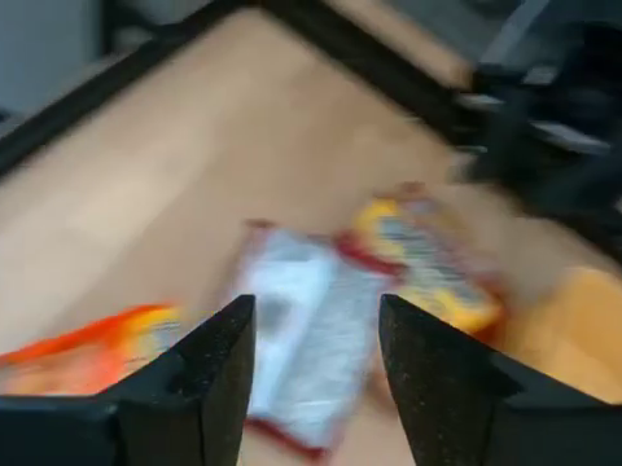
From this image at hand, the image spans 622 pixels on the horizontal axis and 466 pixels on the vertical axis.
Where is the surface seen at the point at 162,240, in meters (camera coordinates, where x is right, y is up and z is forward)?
(-0.125, -0.006, 0.343)

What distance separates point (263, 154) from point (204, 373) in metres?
0.355

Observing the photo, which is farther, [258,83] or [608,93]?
[258,83]

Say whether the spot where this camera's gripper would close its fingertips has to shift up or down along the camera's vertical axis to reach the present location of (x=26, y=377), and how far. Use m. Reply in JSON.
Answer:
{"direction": "down", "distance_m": 0.068}

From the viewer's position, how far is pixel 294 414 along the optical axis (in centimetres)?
28.7

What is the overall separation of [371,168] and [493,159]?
0.439 feet

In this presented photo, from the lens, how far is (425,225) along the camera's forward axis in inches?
15.19

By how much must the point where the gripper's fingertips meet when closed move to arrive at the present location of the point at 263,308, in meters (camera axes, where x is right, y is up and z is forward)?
(-0.035, -0.033, 0.182)

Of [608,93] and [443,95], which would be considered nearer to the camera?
[608,93]

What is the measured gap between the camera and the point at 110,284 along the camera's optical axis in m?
0.310

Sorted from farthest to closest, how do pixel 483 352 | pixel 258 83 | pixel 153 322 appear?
pixel 258 83 → pixel 153 322 → pixel 483 352

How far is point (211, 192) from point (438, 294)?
0.215 meters

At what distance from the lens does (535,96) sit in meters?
0.317

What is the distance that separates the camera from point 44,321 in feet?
0.921

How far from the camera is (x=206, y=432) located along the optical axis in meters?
0.060

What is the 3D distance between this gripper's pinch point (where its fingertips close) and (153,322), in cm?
19.3

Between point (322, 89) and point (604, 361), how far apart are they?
0.389 metres

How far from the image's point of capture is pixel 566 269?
47.9cm

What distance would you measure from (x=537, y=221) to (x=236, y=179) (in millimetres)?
346

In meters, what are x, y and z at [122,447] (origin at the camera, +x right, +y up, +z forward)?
(-0.017, -0.019, 0.035)

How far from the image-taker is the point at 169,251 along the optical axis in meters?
0.340

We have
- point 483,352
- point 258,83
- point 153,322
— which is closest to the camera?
point 483,352

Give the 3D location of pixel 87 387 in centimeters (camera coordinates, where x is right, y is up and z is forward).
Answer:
(-13.3, -9.2, 23.7)

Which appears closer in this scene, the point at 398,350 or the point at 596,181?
the point at 398,350

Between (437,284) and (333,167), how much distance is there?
153 mm

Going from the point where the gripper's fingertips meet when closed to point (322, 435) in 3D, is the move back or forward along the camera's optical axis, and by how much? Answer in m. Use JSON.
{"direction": "forward", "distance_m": 0.182}

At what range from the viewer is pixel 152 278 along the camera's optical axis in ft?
1.063
